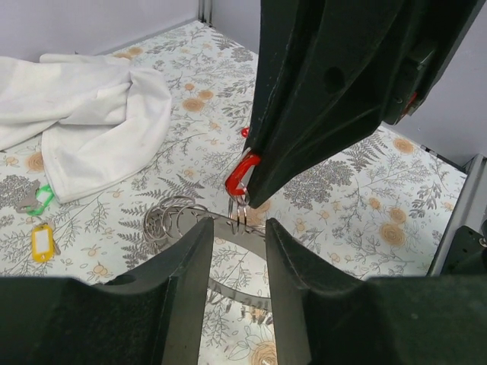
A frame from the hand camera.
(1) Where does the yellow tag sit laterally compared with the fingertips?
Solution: Approximately 9.5 inches left.
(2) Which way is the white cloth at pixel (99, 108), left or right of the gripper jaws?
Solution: left
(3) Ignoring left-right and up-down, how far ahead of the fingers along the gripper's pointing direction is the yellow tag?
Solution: Close to 3.8 inches.
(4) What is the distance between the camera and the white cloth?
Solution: About 17.7 inches from the camera.
